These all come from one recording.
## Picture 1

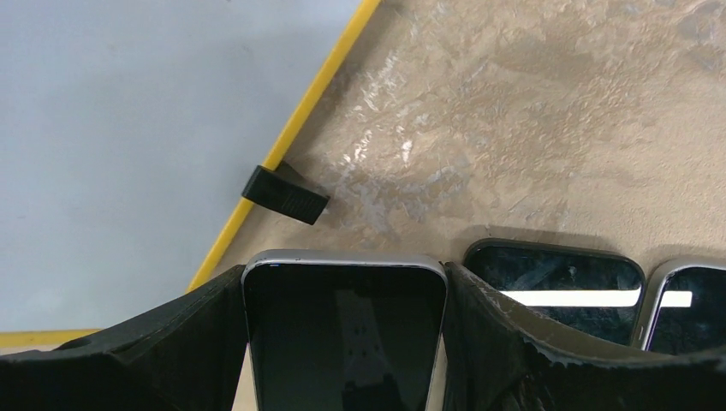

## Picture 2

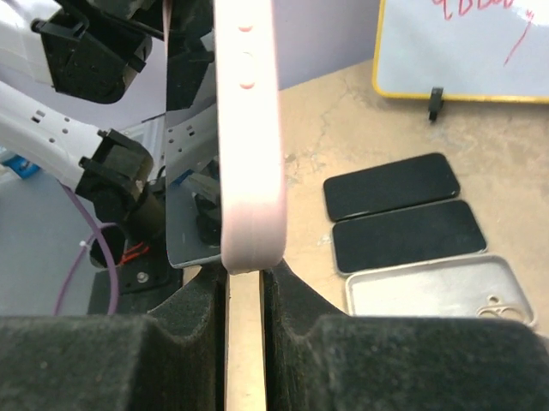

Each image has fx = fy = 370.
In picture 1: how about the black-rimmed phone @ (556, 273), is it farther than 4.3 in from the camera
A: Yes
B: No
A: Yes

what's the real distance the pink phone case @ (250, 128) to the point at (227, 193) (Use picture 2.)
0.6 in

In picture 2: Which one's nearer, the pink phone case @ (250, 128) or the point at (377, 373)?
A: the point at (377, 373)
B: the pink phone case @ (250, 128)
A: the point at (377, 373)

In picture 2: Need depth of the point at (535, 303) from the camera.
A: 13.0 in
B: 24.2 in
A: 13.0 in

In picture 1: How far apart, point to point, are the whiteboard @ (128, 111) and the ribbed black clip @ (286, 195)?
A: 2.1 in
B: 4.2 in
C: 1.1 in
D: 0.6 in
A: 2.1 in

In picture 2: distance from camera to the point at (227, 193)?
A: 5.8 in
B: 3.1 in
B: 3.1 in

